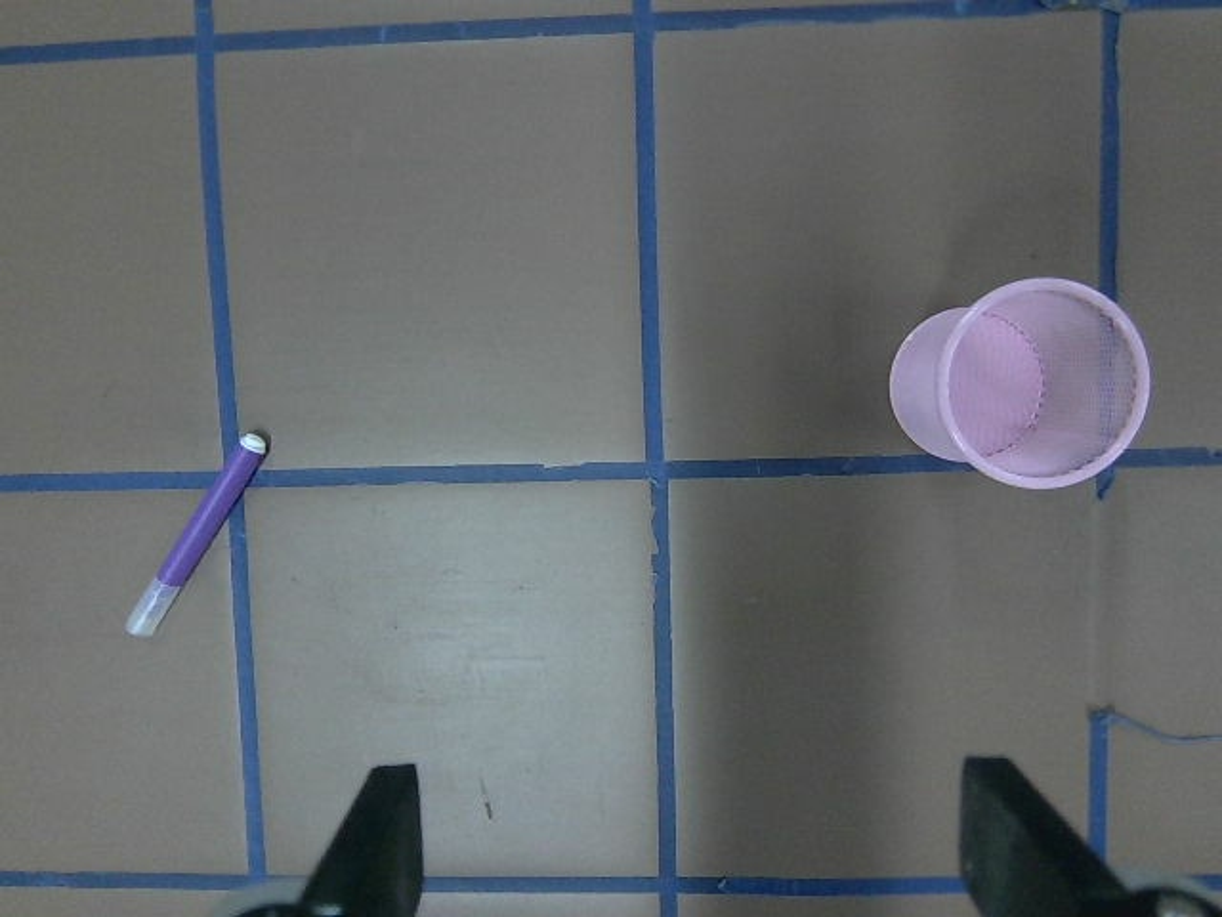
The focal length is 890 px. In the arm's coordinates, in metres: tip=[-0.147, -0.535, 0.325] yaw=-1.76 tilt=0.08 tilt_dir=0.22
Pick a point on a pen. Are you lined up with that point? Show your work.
Pen: pixel (243, 463)
Going straight down, the gripper lands at: (664, 543)
Error right in the picture ≈ -0.231 m
Error up in the picture ≈ 0.051 m
Picture right, in the arm's axes = (cos(yaw), sin(yaw)) = (cos(-1.76), sin(-1.76)) = (-0.188, -0.982)
Picture up, in the arm's axes = (-sin(yaw), cos(yaw)) = (0.982, -0.188)
Move = error right × picture right + error up × picture up = -0.231 × (-0.188, -0.982) + 0.051 × (0.982, -0.188) = (0.094, 0.217) m
Target = tip + move = (-0.147, -0.535) + (0.094, 0.217) = (-0.053, -0.318) m
Length of the move = √(0.094² + 0.217²) = 0.236 m
Lined up (within 0.02 m)? 0.236 ≥ 0.02, so no
